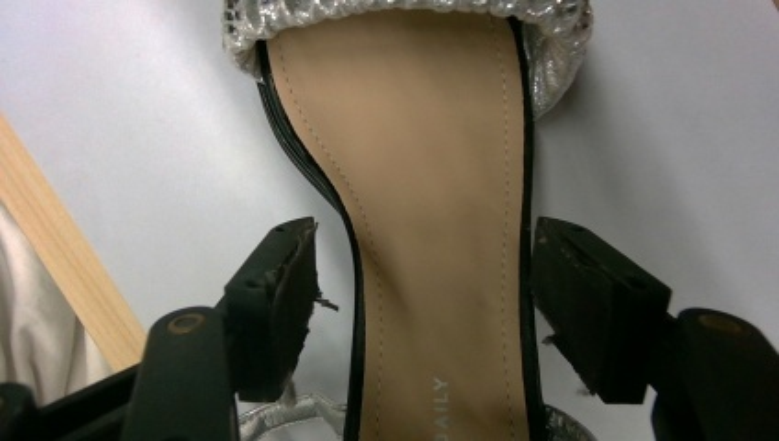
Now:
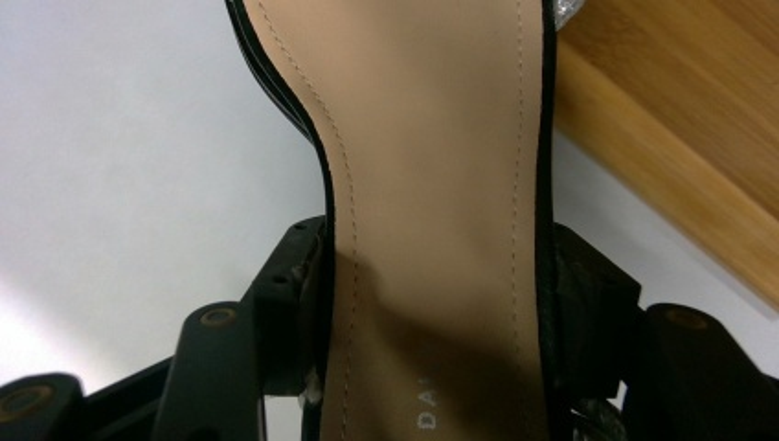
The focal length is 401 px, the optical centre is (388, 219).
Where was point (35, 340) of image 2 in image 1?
[192, 91]
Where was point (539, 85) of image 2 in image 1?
moved
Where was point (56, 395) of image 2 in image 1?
on the gripper
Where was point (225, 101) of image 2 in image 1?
out of view
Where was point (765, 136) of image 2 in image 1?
out of view
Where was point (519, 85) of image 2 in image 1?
moved
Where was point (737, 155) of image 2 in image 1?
out of view
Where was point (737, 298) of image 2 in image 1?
out of view
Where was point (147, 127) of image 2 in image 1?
out of view
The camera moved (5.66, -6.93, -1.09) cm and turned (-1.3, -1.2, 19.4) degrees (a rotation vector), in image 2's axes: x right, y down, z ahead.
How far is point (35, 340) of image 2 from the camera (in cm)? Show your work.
Same point in image 1: (192, 91)
Lens distortion: small
Corrected for the turn = (192, 91) rotated by (1.3, 1.2, -19.4) degrees = (169, 153)
Parallax in y = 153 − 340 = -187 px
Pixels from centre = 153 − 219 = -66 px
Depth = (focal length × move down − pixels from centre × move ahead) / parallax = (401 × (-6.93) − (-66) × (-1.09)) / (-187) = (-2778.93 − 71.94) / (-187) = -2850.87 / (-187) = 15.2 cm
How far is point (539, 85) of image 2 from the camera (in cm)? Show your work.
Same point in image 1: it moved, so can't triangulate
Depth ≈ 8.1 cm
